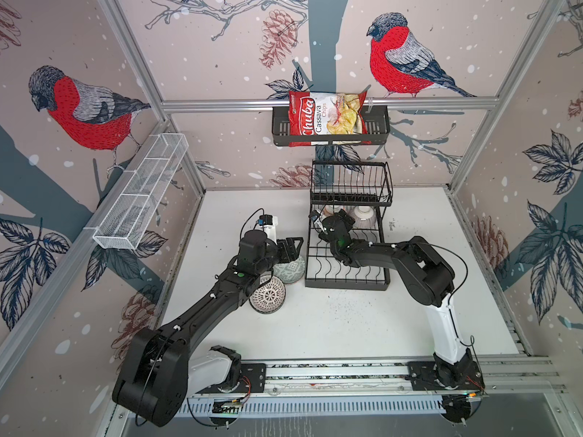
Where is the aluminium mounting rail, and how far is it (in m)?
(539, 376), 0.760 m
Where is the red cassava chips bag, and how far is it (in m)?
(309, 112), 0.882 m
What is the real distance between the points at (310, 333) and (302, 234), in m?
0.373
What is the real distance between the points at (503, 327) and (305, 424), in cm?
66.8
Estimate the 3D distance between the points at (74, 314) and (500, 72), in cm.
140.0
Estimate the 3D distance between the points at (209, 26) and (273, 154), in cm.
49.0
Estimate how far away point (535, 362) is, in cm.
78.8
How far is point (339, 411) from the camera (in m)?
0.706
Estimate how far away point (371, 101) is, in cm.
91.4
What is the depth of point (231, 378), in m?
0.660
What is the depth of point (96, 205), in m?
0.696
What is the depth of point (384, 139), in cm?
92.0
